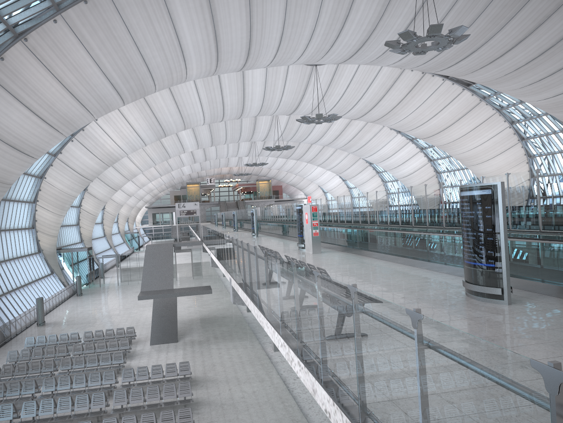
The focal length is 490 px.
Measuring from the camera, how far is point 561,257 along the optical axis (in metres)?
7.80

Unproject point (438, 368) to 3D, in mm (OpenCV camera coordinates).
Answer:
(759, 759, 2359)

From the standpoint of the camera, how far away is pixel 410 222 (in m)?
16.2

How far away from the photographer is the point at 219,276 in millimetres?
53759

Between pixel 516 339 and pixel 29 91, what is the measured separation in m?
25.4

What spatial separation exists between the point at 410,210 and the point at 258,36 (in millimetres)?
16662

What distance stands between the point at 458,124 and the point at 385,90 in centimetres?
928

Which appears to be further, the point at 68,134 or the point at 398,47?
the point at 68,134

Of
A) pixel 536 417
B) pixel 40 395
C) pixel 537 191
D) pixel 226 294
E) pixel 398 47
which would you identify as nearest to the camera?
pixel 536 417

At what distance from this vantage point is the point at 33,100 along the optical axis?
25.0 m

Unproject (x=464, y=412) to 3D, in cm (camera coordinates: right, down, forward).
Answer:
(81, 89, 216)

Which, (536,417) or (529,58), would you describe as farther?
(529,58)

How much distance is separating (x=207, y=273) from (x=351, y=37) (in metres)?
34.1

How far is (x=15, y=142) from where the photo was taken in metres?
26.2

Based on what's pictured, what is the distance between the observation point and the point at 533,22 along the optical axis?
29.4 meters

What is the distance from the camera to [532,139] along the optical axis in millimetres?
48791

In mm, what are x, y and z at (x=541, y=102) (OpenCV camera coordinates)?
(20057, -8383, 37643)

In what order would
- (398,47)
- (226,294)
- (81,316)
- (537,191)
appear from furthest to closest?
(226,294), (81,316), (398,47), (537,191)

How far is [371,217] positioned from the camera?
767 inches

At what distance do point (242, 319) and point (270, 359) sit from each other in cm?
847

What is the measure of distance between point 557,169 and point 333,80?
37.1 metres

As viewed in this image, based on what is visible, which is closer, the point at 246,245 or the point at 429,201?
the point at 246,245

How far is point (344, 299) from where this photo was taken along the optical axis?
12.2ft
